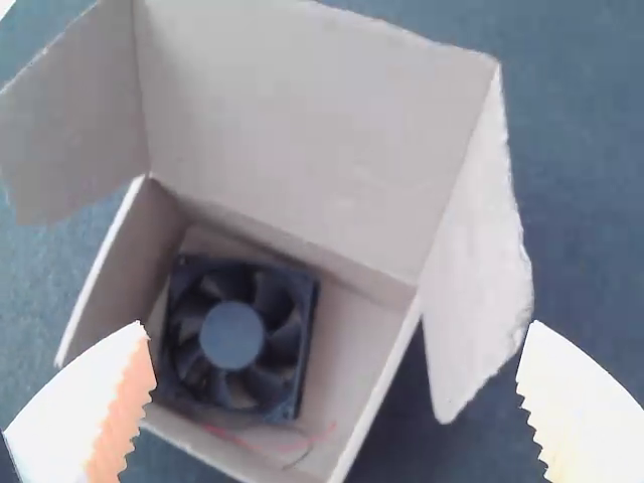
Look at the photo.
1. Report the point-to-point distance between the cooling fan at pixel (236, 337) and pixel (331, 107). Measure in meters. Return JSON.
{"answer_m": 0.162}
2. Measure pixel (431, 63) to pixel (342, 258), straight line. Measure in meters. Return JSON.
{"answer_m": 0.126}
3. Camera-wise, the cooling fan at pixel (236, 337) or pixel (331, 107), which is closer? Return JSON.
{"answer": "pixel (331, 107)"}
4. Please tell me the depth of pixel (398, 418) as seen from the camera. Measure in meters. Return JSON.
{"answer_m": 0.343}
5. pixel (283, 28) further from lens than pixel (196, 175)
Return JSON.
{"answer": false}
6. Is pixel (342, 258) nearer to the camera than pixel (415, 405), or the other way round? Return JSON.
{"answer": "pixel (342, 258)"}
7. Range to pixel (431, 63), in meters? Return JSON.
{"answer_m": 0.190}
8. Measure the straight-line distance from pixel (196, 175) to pixel (283, 28). Measure in meters. Return JSON.
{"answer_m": 0.109}
